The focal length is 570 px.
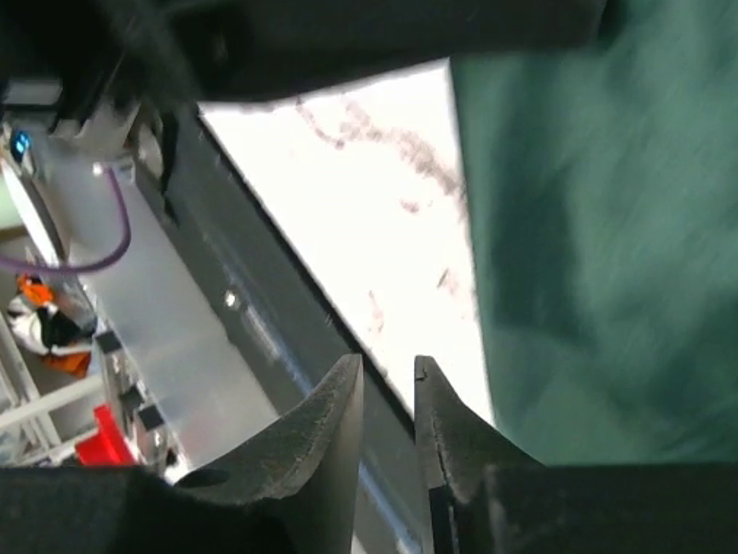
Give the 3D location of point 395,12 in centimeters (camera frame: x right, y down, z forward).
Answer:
(0.5, -5.0, 10.8)

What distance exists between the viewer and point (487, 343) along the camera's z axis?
0.18 metres

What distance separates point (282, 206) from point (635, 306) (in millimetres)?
170

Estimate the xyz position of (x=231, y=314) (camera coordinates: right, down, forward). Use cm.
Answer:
(-8.6, 2.4, 36.7)

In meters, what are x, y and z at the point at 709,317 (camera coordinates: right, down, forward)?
(0.074, 0.009, 0.119)

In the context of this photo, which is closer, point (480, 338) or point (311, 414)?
point (311, 414)

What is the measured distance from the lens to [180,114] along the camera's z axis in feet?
1.05

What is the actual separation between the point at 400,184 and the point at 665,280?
92mm

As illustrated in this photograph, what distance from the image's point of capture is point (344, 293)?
246 mm

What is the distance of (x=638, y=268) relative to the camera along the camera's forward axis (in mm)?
129

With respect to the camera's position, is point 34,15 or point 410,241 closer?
point 34,15

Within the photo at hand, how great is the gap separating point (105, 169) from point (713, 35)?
45.2 cm

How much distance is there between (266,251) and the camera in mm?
294

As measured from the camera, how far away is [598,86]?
0.12m

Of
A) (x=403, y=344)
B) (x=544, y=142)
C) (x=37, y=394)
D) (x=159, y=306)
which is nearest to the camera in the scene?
(x=544, y=142)

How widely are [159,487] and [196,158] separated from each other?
305 mm

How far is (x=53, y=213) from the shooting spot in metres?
0.73

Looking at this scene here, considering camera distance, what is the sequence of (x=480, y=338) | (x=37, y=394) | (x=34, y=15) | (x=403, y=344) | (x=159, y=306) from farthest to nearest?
(x=37, y=394), (x=159, y=306), (x=403, y=344), (x=480, y=338), (x=34, y=15)

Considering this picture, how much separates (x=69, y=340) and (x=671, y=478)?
2.10m

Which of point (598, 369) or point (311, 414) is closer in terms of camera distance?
point (311, 414)

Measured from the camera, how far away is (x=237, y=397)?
1.405 feet

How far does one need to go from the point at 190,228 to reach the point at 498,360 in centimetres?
25.1

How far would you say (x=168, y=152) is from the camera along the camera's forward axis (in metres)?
0.34
